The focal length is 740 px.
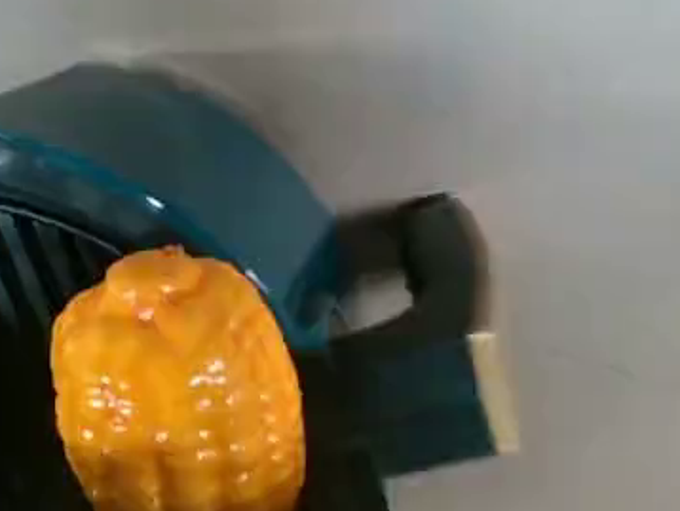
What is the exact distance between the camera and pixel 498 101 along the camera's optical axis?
278mm

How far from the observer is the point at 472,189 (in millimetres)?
290

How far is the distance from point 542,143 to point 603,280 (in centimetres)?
6.2

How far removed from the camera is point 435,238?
0.252 metres

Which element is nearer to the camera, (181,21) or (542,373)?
(181,21)

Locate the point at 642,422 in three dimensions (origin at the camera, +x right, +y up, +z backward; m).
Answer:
(0.126, -0.070, -0.326)

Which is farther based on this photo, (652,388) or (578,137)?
(652,388)

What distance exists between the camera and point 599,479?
0.338m

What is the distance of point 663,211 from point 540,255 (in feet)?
0.153

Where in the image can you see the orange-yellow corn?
(183, 416)

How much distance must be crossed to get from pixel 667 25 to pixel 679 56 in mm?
12

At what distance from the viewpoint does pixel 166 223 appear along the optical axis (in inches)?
7.49

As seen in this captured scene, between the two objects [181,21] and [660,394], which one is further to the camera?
[660,394]

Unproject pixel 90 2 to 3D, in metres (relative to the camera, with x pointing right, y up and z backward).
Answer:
(-0.094, 0.096, -0.268)

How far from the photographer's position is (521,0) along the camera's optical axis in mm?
264

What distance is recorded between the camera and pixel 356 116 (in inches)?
11.08

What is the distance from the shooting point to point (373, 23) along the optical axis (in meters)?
0.268

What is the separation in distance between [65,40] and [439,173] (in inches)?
6.04
